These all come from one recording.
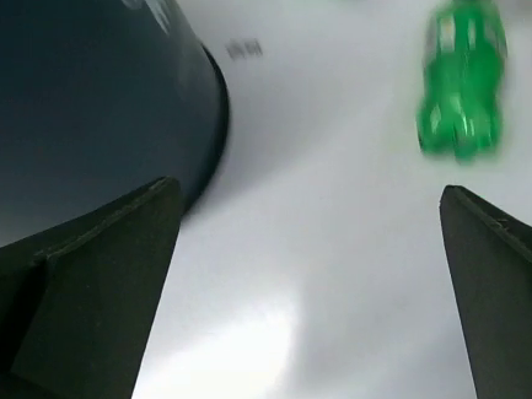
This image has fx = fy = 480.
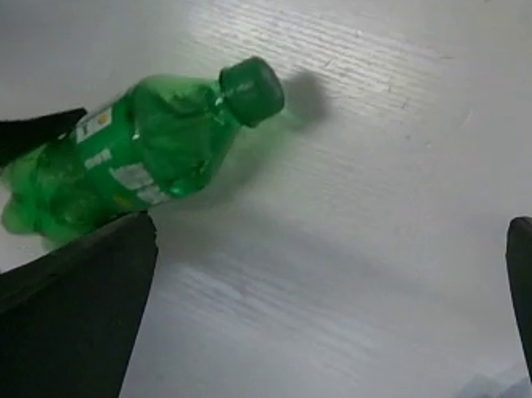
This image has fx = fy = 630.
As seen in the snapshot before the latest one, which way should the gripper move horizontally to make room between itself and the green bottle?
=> left
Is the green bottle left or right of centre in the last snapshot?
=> left
